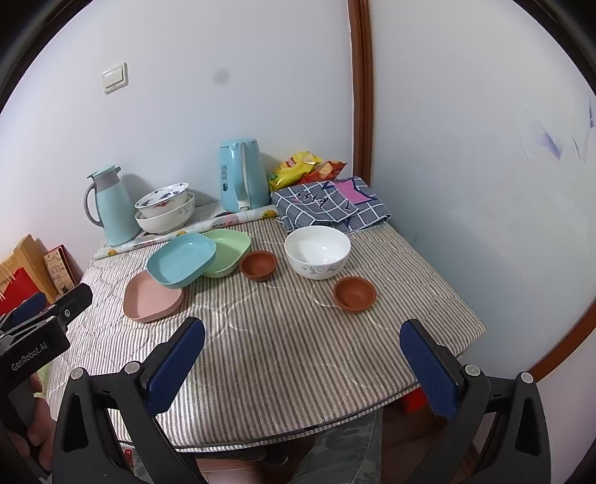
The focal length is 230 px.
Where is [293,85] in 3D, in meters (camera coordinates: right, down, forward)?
(-0.029, -0.543, 0.597)

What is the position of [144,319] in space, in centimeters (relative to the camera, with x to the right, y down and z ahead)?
(-29.0, 12.1, 33.4)

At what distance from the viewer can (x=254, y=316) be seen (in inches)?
14.51

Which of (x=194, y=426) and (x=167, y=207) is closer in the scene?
(x=194, y=426)

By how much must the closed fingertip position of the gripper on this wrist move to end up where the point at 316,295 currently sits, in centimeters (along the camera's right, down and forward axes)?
(2.4, 3.9, 27.7)

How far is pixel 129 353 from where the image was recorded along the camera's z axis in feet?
0.959

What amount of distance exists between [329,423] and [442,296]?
30.9 centimetres

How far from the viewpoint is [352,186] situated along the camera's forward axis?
0.617m

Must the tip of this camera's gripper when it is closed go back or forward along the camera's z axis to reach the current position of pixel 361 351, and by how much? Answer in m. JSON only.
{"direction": "forward", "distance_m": 0.184}

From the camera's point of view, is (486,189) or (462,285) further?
(462,285)

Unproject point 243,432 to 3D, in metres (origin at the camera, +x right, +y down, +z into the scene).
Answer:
(-0.076, 0.229, 0.221)

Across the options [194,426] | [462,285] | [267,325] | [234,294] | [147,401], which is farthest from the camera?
[462,285]

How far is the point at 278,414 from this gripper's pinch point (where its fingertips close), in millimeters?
209

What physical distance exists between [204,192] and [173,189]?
111 mm

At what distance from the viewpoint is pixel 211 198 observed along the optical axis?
0.734 meters

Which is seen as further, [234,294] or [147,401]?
[234,294]

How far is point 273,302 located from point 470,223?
473 millimetres

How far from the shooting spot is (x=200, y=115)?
1.851ft

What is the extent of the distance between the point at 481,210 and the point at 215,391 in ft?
1.999

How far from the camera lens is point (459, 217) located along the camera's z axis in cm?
46.3

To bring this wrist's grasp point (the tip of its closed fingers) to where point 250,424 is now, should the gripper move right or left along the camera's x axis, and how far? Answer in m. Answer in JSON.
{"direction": "left", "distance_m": 0.069}

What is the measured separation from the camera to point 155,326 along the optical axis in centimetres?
34.4

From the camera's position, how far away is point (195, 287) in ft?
1.399

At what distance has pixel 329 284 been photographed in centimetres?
42.7

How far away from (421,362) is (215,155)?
2.489ft

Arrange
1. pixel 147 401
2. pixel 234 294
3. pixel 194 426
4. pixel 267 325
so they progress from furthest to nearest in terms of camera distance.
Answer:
1. pixel 234 294
2. pixel 267 325
3. pixel 194 426
4. pixel 147 401

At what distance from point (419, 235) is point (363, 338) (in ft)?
1.451
